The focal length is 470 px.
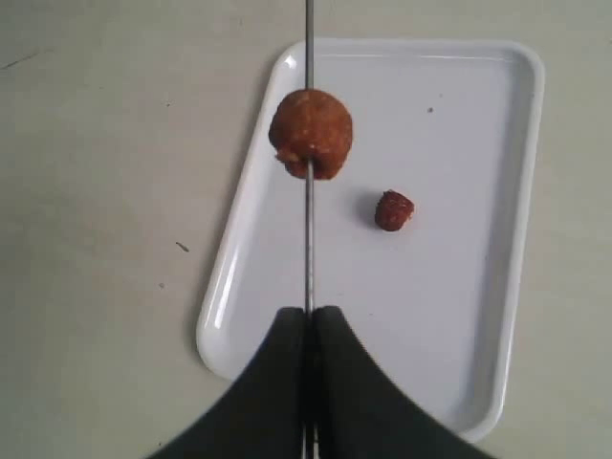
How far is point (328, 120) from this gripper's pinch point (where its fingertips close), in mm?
56

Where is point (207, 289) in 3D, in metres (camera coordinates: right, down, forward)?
(-0.070, 0.056, 0.336)

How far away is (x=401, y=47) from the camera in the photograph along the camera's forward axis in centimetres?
35.1

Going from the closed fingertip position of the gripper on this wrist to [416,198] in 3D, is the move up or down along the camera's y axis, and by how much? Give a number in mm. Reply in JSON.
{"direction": "up", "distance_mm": 42}

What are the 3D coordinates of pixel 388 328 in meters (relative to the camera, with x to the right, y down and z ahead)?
(0.051, 0.072, 0.289)

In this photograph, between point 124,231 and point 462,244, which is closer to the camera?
point 462,244

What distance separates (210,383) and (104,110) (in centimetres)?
26.1

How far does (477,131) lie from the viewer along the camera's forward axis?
12.43 inches

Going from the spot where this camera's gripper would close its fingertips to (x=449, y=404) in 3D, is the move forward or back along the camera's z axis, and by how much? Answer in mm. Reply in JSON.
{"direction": "forward", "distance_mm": 146}

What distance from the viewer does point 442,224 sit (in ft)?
0.989

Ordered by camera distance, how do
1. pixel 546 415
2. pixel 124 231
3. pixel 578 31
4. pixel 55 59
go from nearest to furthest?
pixel 546 415
pixel 578 31
pixel 124 231
pixel 55 59

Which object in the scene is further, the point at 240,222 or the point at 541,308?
the point at 240,222

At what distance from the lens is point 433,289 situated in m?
0.289

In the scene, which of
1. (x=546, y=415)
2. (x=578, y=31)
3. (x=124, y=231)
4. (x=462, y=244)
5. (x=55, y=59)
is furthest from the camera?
(x=55, y=59)

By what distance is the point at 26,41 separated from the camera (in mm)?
491

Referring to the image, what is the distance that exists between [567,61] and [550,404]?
0.706 ft

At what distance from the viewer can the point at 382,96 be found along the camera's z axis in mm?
346

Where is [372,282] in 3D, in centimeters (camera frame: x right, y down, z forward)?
(4.3, 4.6, 30.1)

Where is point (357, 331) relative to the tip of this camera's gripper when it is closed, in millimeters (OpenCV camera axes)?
(31, 41, 174)

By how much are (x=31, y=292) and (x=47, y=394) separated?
0.274 ft

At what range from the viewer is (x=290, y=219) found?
33.4 centimetres

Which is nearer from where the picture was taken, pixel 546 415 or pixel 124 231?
pixel 546 415

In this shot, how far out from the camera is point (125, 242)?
14.58 inches

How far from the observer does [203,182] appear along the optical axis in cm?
36.8

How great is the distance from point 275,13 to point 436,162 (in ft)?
0.650

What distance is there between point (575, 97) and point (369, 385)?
0.970 ft

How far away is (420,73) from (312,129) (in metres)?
0.263
